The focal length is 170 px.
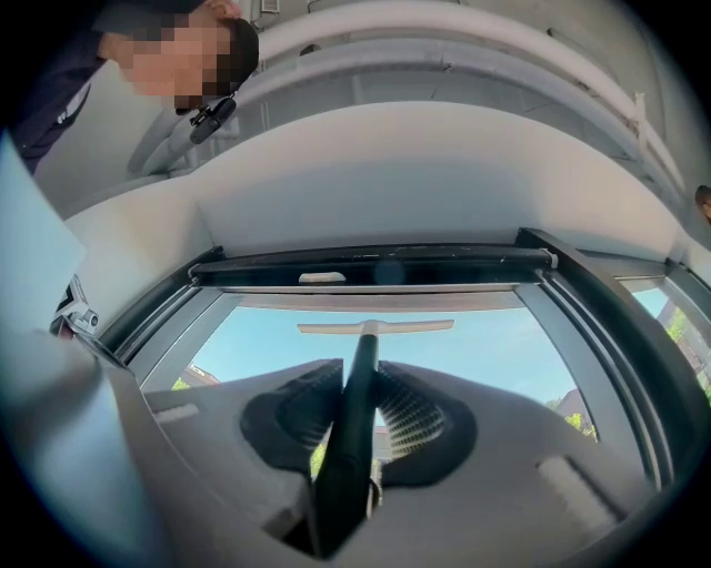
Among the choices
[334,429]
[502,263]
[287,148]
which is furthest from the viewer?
[287,148]

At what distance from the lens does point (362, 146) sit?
0.262m

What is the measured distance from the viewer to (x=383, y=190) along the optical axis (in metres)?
0.301

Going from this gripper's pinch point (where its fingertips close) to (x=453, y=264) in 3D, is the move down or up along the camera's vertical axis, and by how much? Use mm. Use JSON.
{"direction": "up", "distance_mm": 81}

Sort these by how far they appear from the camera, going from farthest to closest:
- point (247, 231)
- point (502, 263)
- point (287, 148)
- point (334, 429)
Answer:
point (247, 231), point (287, 148), point (502, 263), point (334, 429)

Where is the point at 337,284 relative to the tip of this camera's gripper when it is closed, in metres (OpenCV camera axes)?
(-0.028, -0.052, 0.144)

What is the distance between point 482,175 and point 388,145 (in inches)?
7.52

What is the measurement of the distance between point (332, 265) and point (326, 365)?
18.7 cm

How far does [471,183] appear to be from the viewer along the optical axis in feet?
0.866

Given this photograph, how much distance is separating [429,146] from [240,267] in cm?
42.5

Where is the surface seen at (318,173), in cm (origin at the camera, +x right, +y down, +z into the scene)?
(-8.5, -22.2, 29.9)

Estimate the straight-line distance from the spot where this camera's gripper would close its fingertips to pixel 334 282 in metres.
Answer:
0.160

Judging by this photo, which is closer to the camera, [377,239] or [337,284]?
[337,284]

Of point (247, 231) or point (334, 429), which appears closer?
point (334, 429)

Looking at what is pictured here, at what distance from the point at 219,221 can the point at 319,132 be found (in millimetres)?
365

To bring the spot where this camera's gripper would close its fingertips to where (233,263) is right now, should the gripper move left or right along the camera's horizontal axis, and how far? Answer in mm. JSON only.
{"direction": "left", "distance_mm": 270}

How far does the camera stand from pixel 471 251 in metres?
0.233

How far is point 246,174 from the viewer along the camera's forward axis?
0.308 meters

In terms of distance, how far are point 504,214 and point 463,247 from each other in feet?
0.563

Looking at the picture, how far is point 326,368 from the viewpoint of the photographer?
90 millimetres

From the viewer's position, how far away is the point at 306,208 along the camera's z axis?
34.0 centimetres

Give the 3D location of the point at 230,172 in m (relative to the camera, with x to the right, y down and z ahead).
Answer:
(-0.315, -0.271, 0.305)

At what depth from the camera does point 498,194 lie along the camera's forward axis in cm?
26.2

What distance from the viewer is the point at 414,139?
0.241m

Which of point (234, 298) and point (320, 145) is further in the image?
point (234, 298)

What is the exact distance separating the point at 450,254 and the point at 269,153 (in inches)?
16.02

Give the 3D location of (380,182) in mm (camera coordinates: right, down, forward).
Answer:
(39, -195, 294)
